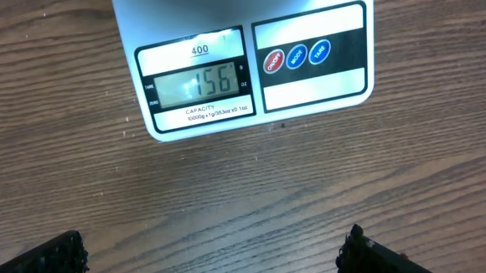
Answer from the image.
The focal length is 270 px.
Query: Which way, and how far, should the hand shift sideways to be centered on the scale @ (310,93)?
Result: 6.0 centimetres right
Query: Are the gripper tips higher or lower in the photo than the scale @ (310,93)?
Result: lower
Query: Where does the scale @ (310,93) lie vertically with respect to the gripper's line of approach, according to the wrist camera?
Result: 2.8 centimetres up
